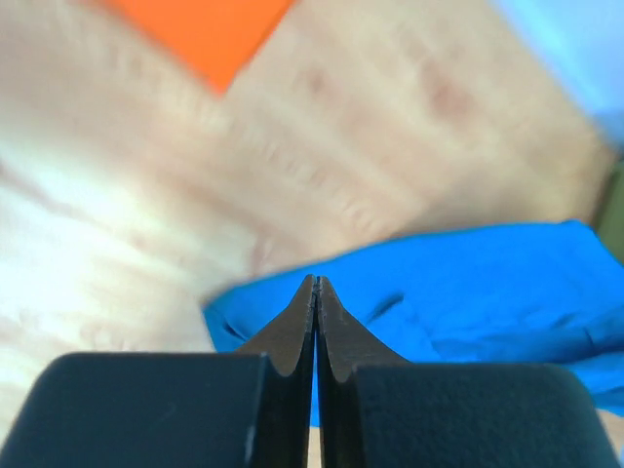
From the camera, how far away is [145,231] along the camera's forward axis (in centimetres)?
31.4

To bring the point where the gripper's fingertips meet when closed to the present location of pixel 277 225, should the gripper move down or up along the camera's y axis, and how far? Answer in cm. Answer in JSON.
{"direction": "up", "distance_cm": 3.1}

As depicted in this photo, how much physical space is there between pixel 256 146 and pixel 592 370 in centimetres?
42.4

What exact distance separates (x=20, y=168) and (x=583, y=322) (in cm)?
59.0

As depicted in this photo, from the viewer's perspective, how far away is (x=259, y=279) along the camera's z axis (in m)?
0.36

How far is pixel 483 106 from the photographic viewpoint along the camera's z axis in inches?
18.47

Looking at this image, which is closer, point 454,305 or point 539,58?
point 454,305

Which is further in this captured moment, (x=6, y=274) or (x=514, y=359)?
(x=514, y=359)

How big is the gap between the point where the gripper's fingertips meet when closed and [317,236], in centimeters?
23.5

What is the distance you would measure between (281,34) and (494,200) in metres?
0.33

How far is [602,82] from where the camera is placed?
539 millimetres

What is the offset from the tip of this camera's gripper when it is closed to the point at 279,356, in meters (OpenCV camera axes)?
(-0.007, 0.004, -0.073)

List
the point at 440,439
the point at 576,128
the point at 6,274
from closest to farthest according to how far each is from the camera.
the point at 440,439, the point at 6,274, the point at 576,128

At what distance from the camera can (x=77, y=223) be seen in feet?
0.96

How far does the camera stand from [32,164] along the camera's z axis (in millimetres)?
277

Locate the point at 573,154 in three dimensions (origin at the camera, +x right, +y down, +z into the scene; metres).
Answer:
(0.377, -0.122, 0.556)

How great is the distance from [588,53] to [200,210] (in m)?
0.55

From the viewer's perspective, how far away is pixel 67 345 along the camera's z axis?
0.968 ft

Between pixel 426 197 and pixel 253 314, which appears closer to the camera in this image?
pixel 253 314

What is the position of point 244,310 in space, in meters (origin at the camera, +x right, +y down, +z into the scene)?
(-0.068, 0.067, 0.345)

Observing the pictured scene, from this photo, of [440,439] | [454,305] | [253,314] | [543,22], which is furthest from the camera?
[543,22]

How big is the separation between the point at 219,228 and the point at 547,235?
0.35 m

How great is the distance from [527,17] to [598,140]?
229 millimetres

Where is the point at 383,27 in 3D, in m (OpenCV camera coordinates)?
(0.069, -0.221, 0.399)

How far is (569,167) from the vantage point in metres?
0.55

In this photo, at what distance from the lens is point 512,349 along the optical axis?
45.3 centimetres

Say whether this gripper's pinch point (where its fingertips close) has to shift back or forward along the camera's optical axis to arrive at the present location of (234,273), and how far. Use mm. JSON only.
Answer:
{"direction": "forward", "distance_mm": 200}
